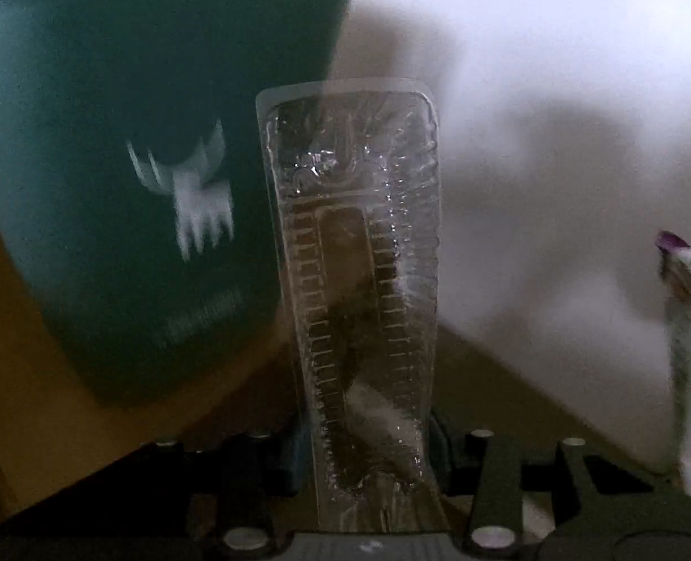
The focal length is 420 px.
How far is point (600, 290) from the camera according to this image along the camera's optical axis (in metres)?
0.451

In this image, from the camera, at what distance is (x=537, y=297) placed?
51.8cm

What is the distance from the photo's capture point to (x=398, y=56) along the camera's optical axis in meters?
0.483

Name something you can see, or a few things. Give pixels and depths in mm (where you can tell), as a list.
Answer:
- brown floor [488, 378]: 635 mm
- long clear plastic tray [358, 286]
- blurred teal bin [138, 173]
- white wall [601, 78]: 343 mm

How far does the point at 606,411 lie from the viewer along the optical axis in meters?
0.509

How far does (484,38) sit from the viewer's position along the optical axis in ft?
1.324

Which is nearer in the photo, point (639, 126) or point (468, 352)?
point (639, 126)

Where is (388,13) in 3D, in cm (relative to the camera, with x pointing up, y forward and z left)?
(34.8, 45.9, -4.7)

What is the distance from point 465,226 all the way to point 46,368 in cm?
51.4

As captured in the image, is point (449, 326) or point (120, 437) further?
point (449, 326)

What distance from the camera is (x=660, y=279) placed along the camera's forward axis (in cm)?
39.1

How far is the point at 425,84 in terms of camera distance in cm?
48.1

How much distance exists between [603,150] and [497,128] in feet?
0.422

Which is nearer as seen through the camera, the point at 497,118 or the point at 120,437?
the point at 120,437

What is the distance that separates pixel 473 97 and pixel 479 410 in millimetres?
512

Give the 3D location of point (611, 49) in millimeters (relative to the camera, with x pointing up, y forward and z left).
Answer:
(250, 319, -268)

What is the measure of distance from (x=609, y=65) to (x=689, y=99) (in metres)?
0.094

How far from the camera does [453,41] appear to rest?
0.429 metres
